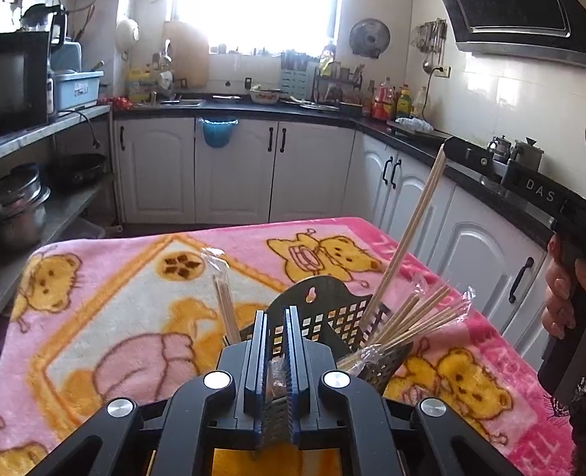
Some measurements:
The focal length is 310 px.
<question>I'd like the distance from the camera to the spot at pixel (172, 221). In feet, please. Reply in plain English.</question>
<answer>The camera depth at the spot at pixel (172, 221) is 5.3 feet.</answer>
<question>depth of the spot at pixel (204, 180)
In feet, please. Reply in plain English.</question>
<answer>The distance from the camera to the spot at pixel (204, 180) is 5.1 feet.</answer>
<question>The spot at pixel (314, 121) farther than the spot at pixel (505, 301) by, in feet? Reply in plain English.</question>
<answer>Relative to the spot at pixel (505, 301), the spot at pixel (314, 121) is further back by 2.8 feet.</answer>
<question>Depth reading at the spot at pixel (152, 268), in feet? Reply in plain English.</question>
<answer>The estimated depth of the spot at pixel (152, 268) from the camera is 1.7 feet.</answer>
